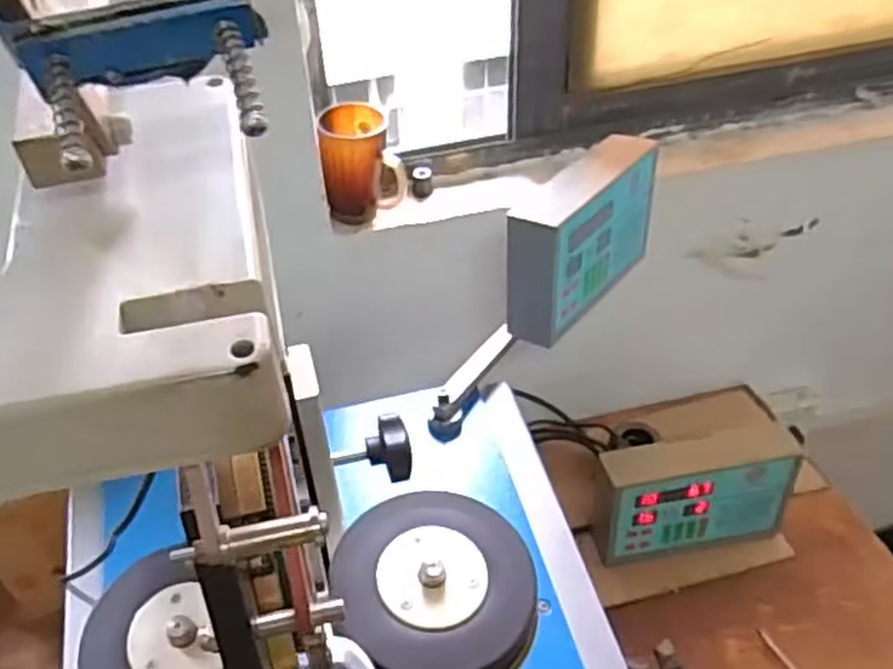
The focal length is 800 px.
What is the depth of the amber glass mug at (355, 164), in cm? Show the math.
Edges: (351, 101), (371, 225)
Physical span ≈ 14.7 cm
Span in pixels = √((371 - 351)² + (225 - 101)²) = 126 px
Distance from the camera = focal length · physical span / span in pixels = 800 · 14.7 / 126 = 93.3 cm
